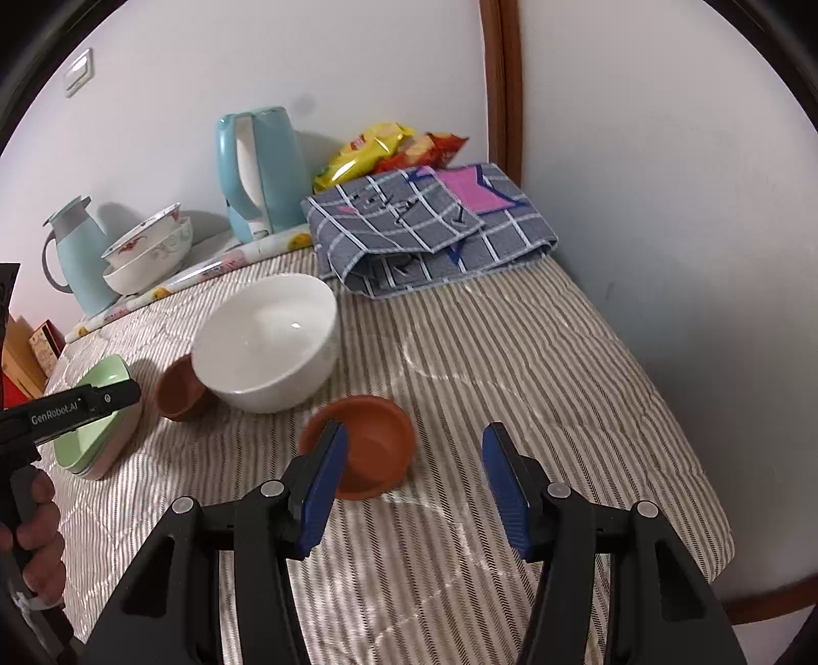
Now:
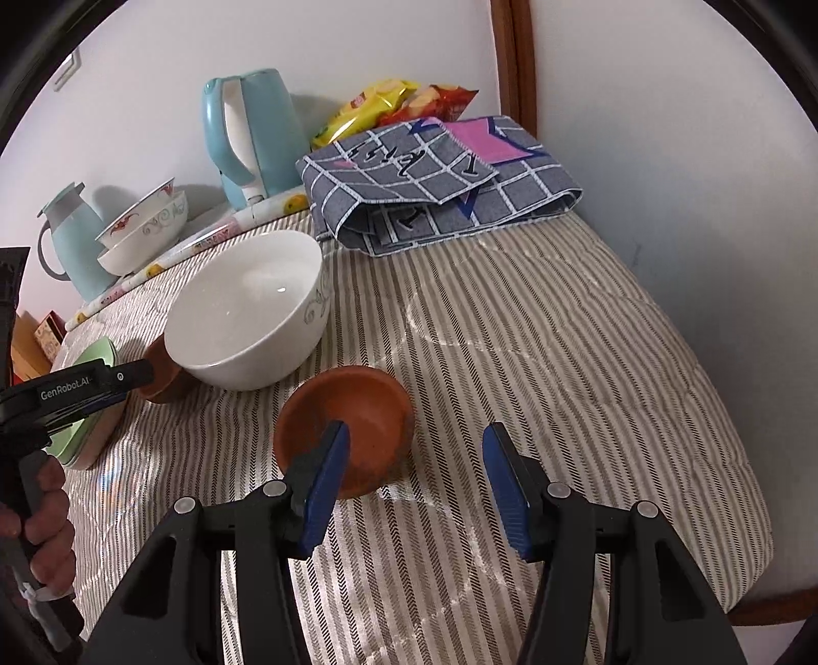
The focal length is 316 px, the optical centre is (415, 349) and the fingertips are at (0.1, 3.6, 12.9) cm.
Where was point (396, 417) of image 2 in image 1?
[398, 437]
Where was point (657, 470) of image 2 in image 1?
[615, 479]
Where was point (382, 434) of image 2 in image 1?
[386, 451]
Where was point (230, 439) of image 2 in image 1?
[250, 456]
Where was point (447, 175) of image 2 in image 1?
[438, 224]
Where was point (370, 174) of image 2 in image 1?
[370, 221]
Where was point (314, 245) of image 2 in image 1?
[324, 289]
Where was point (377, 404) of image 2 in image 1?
[381, 426]
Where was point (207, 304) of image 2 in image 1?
[229, 334]
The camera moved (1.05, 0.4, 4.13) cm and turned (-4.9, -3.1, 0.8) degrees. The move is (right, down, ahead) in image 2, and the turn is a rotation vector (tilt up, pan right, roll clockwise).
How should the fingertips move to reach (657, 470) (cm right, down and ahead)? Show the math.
Same point in image 1: (615, 479)
Lens distortion: too large to triangulate
Depth ≈ 13.1 cm
Right of the camera ≈ 13.9 cm
Down from the camera ≈ 7.0 cm
From the fingertips = (right, down, depth) − fingertips = (13.9, 7.0, 13.1) − (0.1, 3.6, 12.9) = (13.8, 3.4, 0.2) cm
If I closed now, would that point be between the fingertips? no
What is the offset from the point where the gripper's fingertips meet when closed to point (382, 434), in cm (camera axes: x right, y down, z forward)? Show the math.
Same point in image 1: (386, 451)
Lens distortion: small
Without the rotation = (386, 451) rotated by (4.9, 3.1, -0.8) degrees = (405, 422)
Disparity in x = 405 − 382 = 23 px
Pixels from centre = 405 − 415 = -10 px
Depth = (focal length × move right − pixels from centre × move ahead) ÷ disparity = (316 × 1.05 − (-10) × 4.13) ÷ 23 = (331.8 − (-41.3)) ÷ 23 = 373.1 ÷ 23 = 16.2 cm
Right of the camera ≈ -1.8 cm
Down from the camera ≈ 4.5 cm
From the fingertips = (right, down, depth) − fingertips = (-1.8, 4.5, 16.2) − (0.1, 3.6, 12.9) = (-1.9, 0.9, 3.3) cm
If I closed now, would that point be between the fingertips? no
